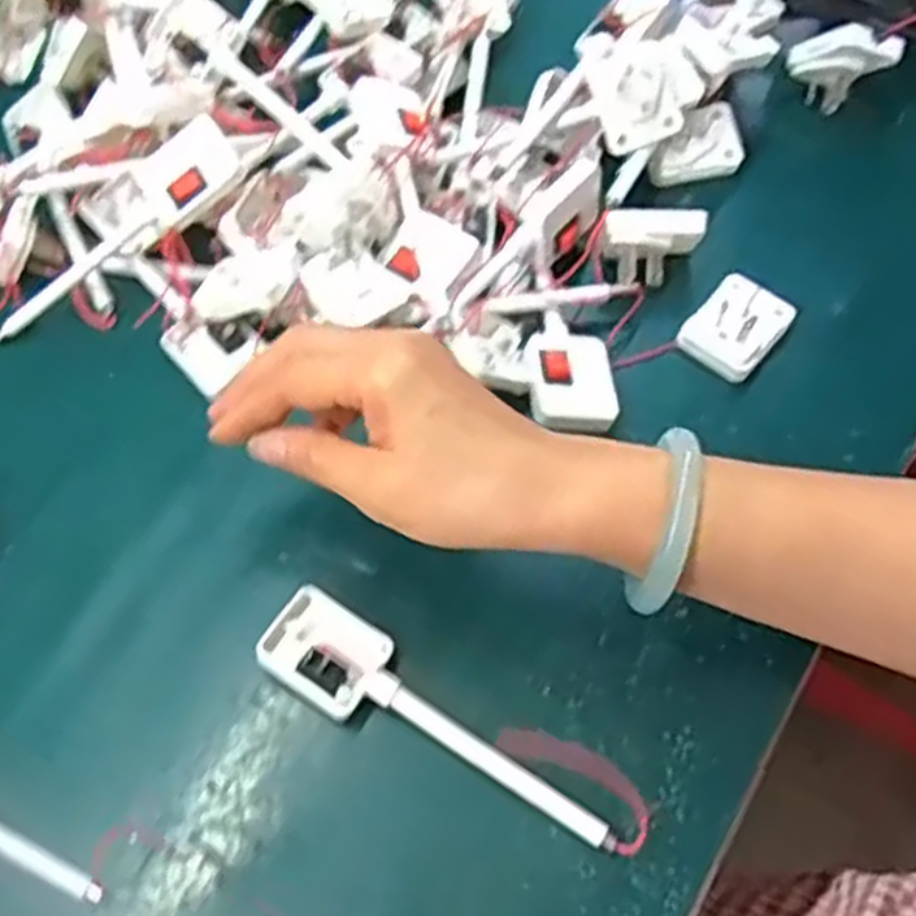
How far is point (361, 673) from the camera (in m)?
0.39
